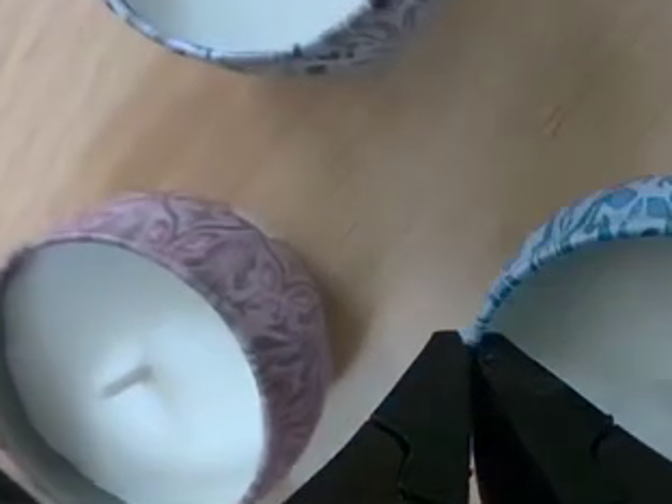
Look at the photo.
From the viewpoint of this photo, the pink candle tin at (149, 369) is 12.7 cm away.
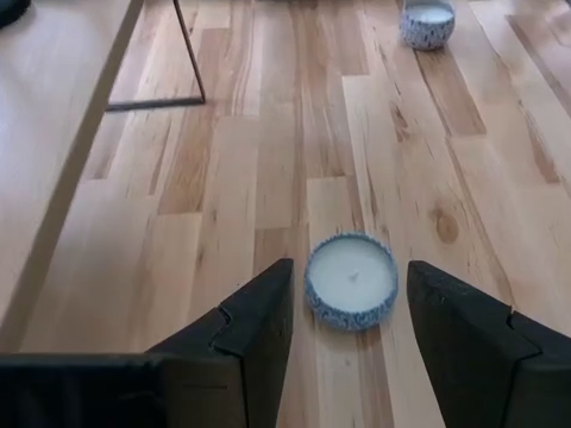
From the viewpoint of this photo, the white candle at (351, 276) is 25.5 cm away.
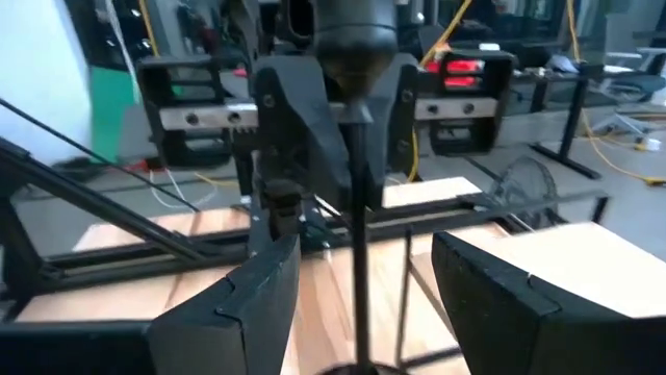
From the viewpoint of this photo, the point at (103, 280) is 48.4 cm away.
